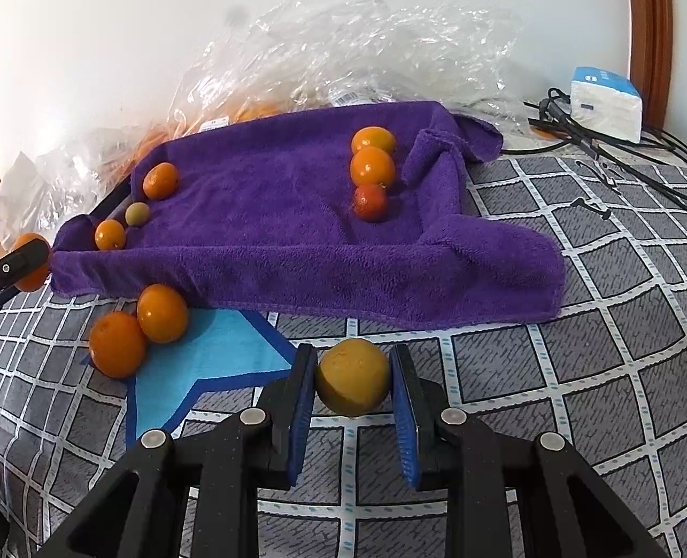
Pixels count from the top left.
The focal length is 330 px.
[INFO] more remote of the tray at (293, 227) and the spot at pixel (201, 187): the spot at pixel (201, 187)
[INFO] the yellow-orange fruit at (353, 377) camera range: 10.3cm
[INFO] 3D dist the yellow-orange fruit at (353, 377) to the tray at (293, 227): 13.1cm
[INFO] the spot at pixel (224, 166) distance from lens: 31.3cm
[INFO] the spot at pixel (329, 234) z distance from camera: 19.6cm
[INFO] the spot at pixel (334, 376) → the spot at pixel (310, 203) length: 14.9cm
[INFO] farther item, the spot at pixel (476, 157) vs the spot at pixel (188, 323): the spot at pixel (476, 157)
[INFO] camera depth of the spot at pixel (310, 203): 22.5cm
